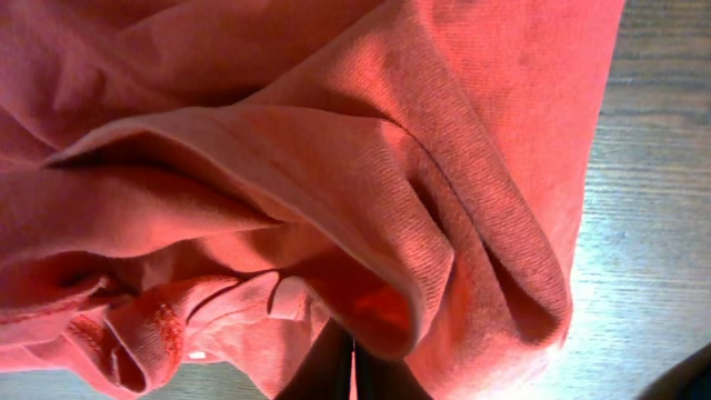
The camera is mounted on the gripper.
From where the camera stands, is the spot at pixel (67, 193) or the spot at pixel (558, 359) closer?
A. the spot at pixel (558, 359) B. the spot at pixel (67, 193)
Answer:
B. the spot at pixel (67, 193)
nearer the camera? the spot at pixel (614, 277) or the spot at pixel (69, 28)
A. the spot at pixel (69, 28) B. the spot at pixel (614, 277)
Answer:
A. the spot at pixel (69, 28)
What's the additional depth of the spot at pixel (646, 379) compared with the spot at pixel (283, 66)?
A. 8.8 cm B. 1.1 cm C. 4.3 cm D. 2.1 cm
Answer:
A. 8.8 cm
Give the 3D distance separating the spot at pixel (558, 359) and the spot at pixel (283, 66).
A. 4.5 cm B. 7.3 cm C. 11.8 cm D. 19.2 cm
Answer:
D. 19.2 cm
Depth of the spot at pixel (601, 359) from the viewer?
A. 73.4 cm B. 147.0 cm C. 36.7 cm D. 18.3 cm
Answer:
D. 18.3 cm
